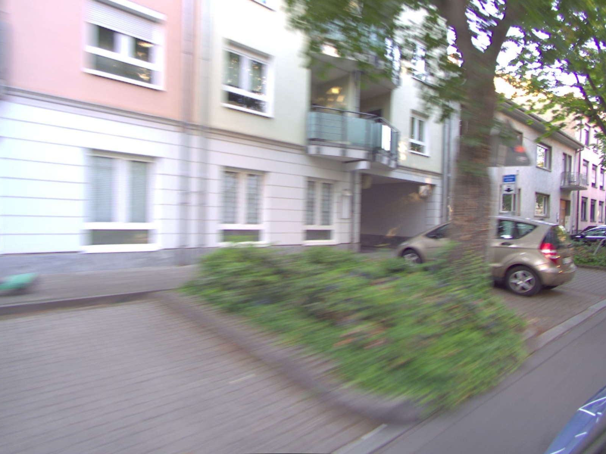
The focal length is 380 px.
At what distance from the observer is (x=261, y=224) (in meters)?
10.3

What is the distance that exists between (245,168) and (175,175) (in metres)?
2.02

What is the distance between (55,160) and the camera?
684cm

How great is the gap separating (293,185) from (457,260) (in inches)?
257

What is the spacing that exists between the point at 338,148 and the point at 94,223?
22.3 feet

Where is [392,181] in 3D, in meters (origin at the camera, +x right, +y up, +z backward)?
(4.17, 2.07, -17.65)

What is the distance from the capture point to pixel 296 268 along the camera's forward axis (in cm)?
649

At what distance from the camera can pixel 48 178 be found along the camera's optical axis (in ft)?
22.3

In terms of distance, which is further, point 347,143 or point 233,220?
point 347,143

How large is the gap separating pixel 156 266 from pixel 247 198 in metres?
3.05

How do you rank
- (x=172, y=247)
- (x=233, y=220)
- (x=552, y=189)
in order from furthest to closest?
(x=552, y=189) → (x=233, y=220) → (x=172, y=247)

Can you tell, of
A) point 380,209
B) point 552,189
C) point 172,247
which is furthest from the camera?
point 552,189

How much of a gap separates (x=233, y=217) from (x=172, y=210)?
5.82ft

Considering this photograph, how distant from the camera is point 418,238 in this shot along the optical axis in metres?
9.64

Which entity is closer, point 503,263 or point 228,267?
point 228,267

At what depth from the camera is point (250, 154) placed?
976cm

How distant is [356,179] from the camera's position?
1240 cm

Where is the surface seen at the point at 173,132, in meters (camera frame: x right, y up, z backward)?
(-2.93, 2.05, -8.37)

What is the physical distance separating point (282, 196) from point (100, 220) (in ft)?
15.5

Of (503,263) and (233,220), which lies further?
(233,220)

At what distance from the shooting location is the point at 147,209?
8249 mm

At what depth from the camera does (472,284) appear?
8.65 meters

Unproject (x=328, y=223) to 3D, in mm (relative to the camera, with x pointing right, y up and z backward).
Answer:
(839, 107, -12671)
